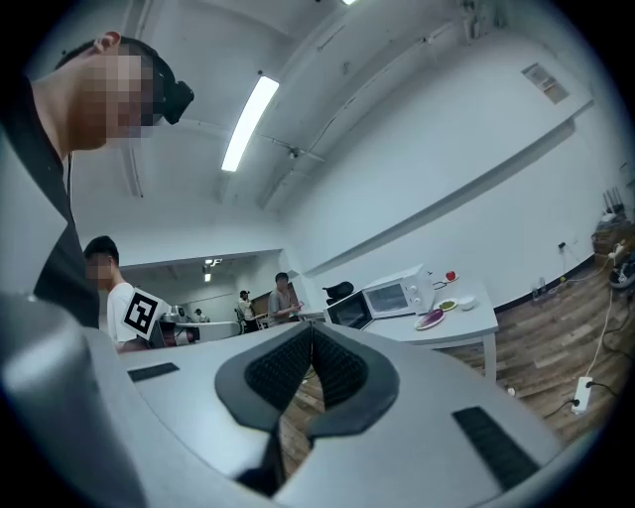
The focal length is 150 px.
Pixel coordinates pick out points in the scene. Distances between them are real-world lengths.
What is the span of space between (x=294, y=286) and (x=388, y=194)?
2.689 meters

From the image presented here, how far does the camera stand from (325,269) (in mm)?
2873

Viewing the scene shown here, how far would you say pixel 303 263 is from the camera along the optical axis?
3.158 meters

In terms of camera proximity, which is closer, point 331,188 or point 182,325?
point 182,325

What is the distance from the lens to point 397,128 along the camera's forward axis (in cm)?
147.3

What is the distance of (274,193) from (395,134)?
2.363m

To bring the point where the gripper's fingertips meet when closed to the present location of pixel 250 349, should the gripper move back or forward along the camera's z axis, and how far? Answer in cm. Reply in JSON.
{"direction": "back", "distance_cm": 4.0}

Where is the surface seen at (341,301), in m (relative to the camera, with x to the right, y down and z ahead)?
(0.179, 0.337, 0.946)

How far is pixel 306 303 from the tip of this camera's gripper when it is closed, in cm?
325.2

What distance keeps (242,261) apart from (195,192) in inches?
120.15

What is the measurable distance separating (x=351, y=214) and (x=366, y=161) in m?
0.805

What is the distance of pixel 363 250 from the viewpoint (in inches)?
88.21

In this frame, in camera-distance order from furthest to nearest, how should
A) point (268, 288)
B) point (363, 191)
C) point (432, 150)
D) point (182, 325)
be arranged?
point (268, 288)
point (363, 191)
point (432, 150)
point (182, 325)

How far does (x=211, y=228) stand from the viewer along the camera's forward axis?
249.2cm

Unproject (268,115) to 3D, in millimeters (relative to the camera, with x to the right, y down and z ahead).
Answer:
(-579, -1693, 1469)

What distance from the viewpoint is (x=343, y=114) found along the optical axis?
169.8 cm

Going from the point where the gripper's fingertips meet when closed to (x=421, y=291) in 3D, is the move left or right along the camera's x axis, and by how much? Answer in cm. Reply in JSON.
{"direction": "right", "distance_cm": 60.8}

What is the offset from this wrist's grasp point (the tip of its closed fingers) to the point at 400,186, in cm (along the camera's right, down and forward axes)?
(105.8, -83.6, 150.3)

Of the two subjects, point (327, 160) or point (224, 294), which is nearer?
point (327, 160)

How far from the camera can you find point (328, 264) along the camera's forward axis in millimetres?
2792

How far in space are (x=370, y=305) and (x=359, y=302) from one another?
0.105 meters

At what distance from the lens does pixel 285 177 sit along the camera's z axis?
2513 mm

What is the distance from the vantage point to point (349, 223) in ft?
7.294

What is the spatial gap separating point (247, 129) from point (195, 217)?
1.963 m

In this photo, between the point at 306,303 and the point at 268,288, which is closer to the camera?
the point at 306,303

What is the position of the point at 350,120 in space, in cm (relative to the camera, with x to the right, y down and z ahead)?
(54.6, -194.8, 181.2)

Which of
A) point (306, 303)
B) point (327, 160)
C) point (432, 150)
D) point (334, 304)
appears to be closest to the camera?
point (334, 304)
